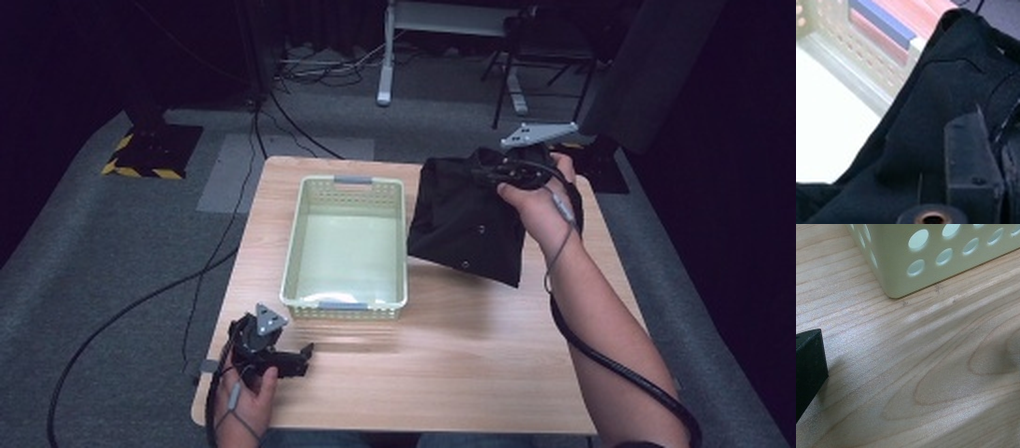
| the spot at column 992, row 196 camera depth (centimeters) | 7.6 |
| range the spot at column 800, row 144 to the spot at column 850, row 47 (centimeters) | 11.1 |
| the spot at column 841, row 30 range from camera (centimeters) | 43.3 |
| true distance the spot at column 841, row 30 to the spot at column 803, row 30 (centimeters) | 5.3 |
| measured distance the spot at column 895, row 92 to the spot at column 799, row 50 (centimeters) | 11.5 |
| front-most of the spot at column 803, row 30, the spot at column 800, row 144 | spot at column 800, row 144 |
| camera range to the spot at column 799, row 50 (centimeters) | 45.6 |
| the spot at column 895, row 92 observed depth (centimeters) | 41.7 |
